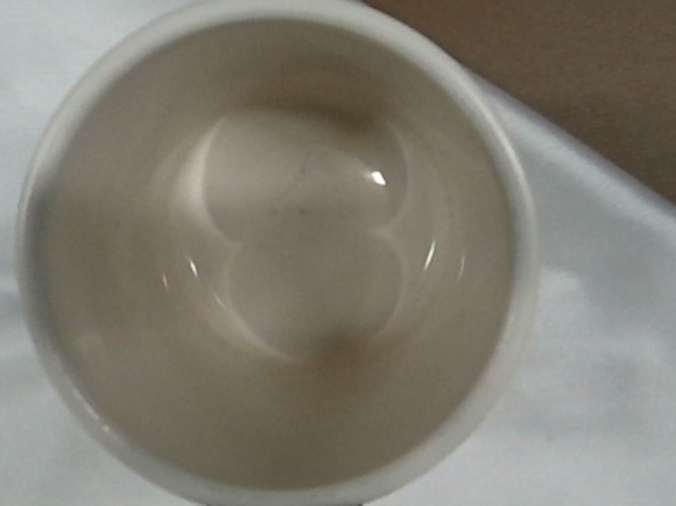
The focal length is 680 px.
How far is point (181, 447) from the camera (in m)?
0.14
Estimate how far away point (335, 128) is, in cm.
18.8
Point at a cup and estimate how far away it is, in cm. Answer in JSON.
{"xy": [275, 226], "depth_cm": 19.8}
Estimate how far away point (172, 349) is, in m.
0.17
